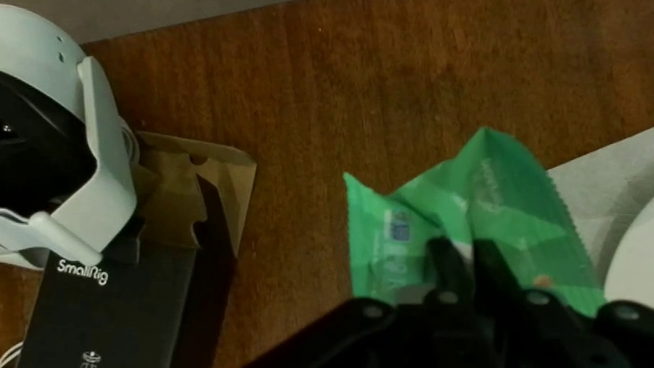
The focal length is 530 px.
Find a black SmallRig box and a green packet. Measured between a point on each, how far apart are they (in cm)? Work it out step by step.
Black SmallRig box: pixel (128, 314), depth ≈ 28.2 cm
Green packet: pixel (485, 197), depth ≈ 16.8 cm
Offset in the image plane ≈ 17.3 cm
Depth offset = 28.2 - 16.8 = 11.4 cm
Straight-line distance = √(offset in the image plane² + depth offset²) = √(17.3² + 11.4²) = 20.7 cm
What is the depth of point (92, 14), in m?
1.298
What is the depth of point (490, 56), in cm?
35.7
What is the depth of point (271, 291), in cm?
34.6
